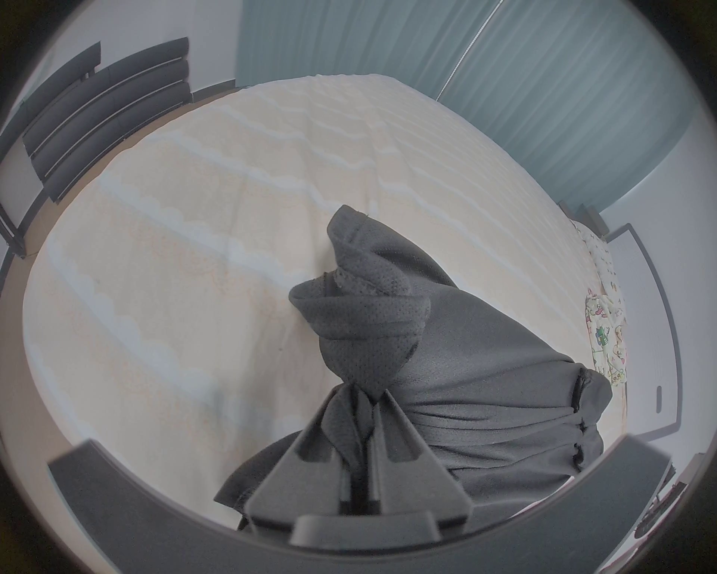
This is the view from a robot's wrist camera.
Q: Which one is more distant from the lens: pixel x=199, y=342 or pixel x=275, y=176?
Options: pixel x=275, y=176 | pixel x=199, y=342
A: pixel x=275, y=176
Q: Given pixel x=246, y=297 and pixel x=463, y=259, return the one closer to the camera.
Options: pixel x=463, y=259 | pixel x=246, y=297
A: pixel x=246, y=297
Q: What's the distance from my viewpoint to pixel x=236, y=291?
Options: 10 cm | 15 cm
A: 10 cm
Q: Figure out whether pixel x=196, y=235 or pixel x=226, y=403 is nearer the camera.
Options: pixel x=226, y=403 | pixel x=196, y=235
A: pixel x=226, y=403
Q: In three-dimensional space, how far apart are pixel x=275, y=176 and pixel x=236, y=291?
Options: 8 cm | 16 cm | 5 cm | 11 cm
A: 11 cm
